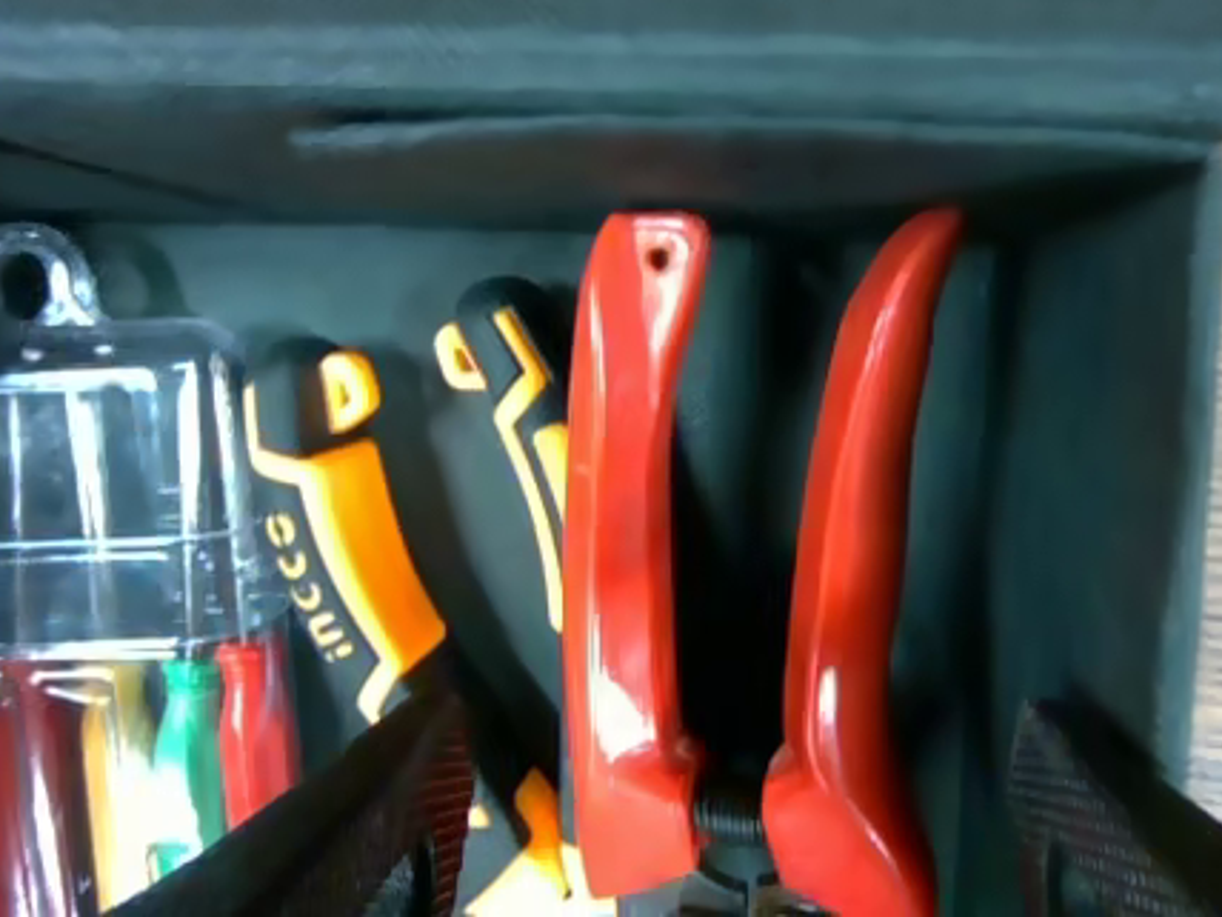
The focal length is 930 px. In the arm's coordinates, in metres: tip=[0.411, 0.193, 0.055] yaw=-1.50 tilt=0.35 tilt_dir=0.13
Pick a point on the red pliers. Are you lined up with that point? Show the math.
Red pliers: pixel (843, 835)
Where the gripper would land: (748, 624)
Gap right in the image ≈ 0.012 m
Gap up in the image ≈ -0.017 m
Image right, in the arm's axes = (cos(yaw), sin(yaw)) = (cos(-1.50), sin(-1.50)) = (0.071, -0.997)
Image up, in the arm's axes = (-sin(yaw), cos(yaw)) = (0.997, 0.071)
Move = gap right × image right + gap up × image up = 0.012 × (0.071, -0.997) + (-0.017) × (0.997, 0.071) = (-0.016, -0.013) m
New position = tip + move = (0.411, 0.193) + (-0.016, -0.013) = (0.395, 0.180) m
Length of the move = √((-0.016)² + (-0.013)²) = 0.021 m
Lined up (within 0.02 m)? 0.021 ≥ 0.02, so no
